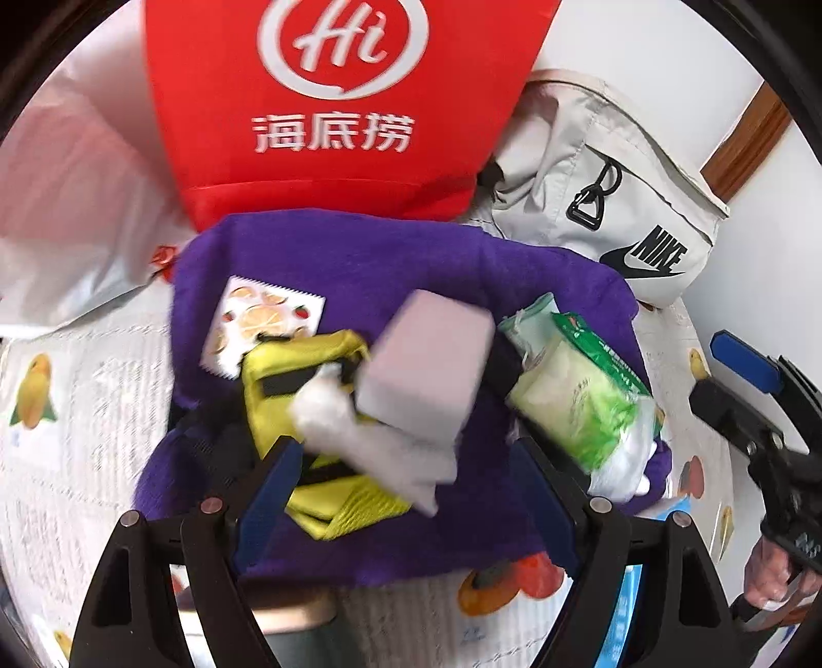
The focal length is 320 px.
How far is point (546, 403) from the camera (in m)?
0.16
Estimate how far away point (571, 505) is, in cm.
7.1
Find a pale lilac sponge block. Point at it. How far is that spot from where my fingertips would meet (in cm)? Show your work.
Where the fingertips would meet: pixel (405, 439), depth ~ 13.1 cm
Pale lilac sponge block: pixel (421, 379), depth ~ 14.8 cm
Ahead = object depth - fingertip depth = 14.8 - 13.1 = 1.7 cm
Right of the fingertips ~ 0.7 cm
Down from the fingertips ~ -2.4 cm
Distance = sqrt(ahead**2 + right**2 + down**2) = sqrt(1.7**2 + 0.7**2 + (-2.4)**2) = 3.0 cm
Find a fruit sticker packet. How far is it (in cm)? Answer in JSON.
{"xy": [252, 309], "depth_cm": 17.5}
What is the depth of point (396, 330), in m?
0.16
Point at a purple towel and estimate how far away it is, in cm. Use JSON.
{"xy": [363, 263], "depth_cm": 20.1}
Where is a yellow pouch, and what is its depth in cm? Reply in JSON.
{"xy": [329, 508], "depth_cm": 12.7}
